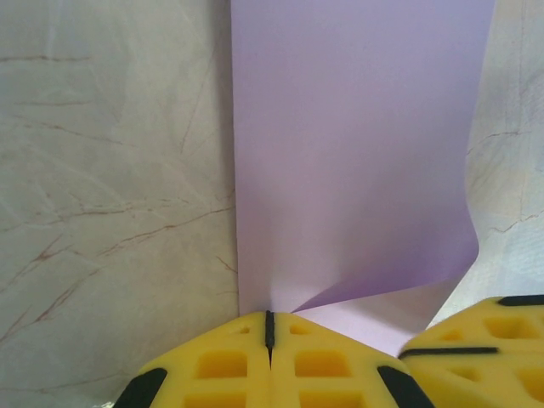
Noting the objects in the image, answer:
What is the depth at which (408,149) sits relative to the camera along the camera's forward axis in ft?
0.347

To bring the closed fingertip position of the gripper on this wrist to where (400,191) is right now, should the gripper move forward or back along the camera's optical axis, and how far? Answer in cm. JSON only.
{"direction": "forward", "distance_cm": 1.8}

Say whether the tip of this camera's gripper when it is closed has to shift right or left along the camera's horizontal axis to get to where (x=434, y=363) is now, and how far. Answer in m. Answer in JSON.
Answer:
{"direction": "right", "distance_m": 0.037}

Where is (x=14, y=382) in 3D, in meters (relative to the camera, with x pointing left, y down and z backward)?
(0.048, 0.033, -0.062)

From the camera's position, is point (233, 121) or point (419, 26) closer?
point (233, 121)

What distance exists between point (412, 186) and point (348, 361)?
69 mm

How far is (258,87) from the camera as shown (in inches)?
2.79

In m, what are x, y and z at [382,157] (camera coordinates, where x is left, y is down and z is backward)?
(-0.035, -0.014, -0.101)

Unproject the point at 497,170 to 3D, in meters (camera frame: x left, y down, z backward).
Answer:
(-0.100, -0.015, -0.143)

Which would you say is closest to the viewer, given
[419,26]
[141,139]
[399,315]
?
[141,139]

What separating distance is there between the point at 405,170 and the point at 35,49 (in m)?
0.100

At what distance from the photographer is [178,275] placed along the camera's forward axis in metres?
0.074

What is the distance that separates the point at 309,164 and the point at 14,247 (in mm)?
64

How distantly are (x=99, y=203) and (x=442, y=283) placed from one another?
0.478 ft

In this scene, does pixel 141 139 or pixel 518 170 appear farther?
pixel 518 170

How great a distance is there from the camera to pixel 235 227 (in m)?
0.079

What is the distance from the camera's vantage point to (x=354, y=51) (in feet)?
0.268

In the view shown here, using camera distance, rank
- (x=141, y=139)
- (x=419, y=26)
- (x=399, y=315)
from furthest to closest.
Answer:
(x=399, y=315) > (x=419, y=26) > (x=141, y=139)

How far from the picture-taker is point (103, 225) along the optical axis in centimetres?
6.2

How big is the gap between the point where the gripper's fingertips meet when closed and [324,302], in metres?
0.022

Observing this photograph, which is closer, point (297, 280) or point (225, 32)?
point (225, 32)

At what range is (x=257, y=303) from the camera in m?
0.090

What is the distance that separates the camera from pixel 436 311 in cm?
15.4

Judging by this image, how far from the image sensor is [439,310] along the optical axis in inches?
6.13

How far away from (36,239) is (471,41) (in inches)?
5.09

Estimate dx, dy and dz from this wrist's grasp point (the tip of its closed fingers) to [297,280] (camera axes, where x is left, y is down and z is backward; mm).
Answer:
(-8, -13, -3)

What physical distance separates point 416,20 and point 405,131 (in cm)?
3.0
